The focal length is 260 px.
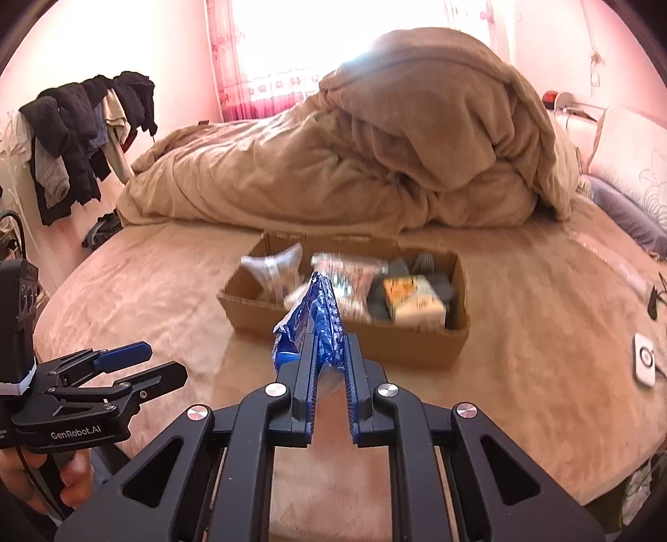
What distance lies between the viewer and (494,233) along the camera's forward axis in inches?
17.32

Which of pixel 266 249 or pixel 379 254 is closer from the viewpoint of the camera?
pixel 379 254

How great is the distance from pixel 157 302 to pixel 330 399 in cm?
31.4

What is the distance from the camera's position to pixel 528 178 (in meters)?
0.383

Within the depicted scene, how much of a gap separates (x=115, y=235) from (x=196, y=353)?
70.2 cm

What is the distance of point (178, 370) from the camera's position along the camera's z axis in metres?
0.142

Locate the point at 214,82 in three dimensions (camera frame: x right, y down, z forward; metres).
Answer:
(-1.345, -2.242, 2.173)

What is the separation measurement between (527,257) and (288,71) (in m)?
2.786

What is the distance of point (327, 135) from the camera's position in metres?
0.417

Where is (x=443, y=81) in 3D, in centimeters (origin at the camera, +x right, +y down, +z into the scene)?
(14.8, -24.9, 23.9)

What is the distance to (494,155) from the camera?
35.7 cm

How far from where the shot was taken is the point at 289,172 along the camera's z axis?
425 mm

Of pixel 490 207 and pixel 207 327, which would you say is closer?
pixel 207 327

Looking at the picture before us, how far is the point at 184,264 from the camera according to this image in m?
0.433

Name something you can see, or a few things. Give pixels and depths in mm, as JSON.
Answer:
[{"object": "heaped blanket", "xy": [375, 146], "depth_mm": 395}, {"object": "bed", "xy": [521, 334], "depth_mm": 244}, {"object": "blue packet", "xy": [311, 323], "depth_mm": 128}, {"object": "cardboard box", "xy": [406, 345], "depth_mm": 218}]

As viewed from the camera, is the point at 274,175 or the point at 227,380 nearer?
the point at 227,380

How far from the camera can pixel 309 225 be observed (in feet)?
1.561

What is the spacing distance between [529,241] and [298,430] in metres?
0.552
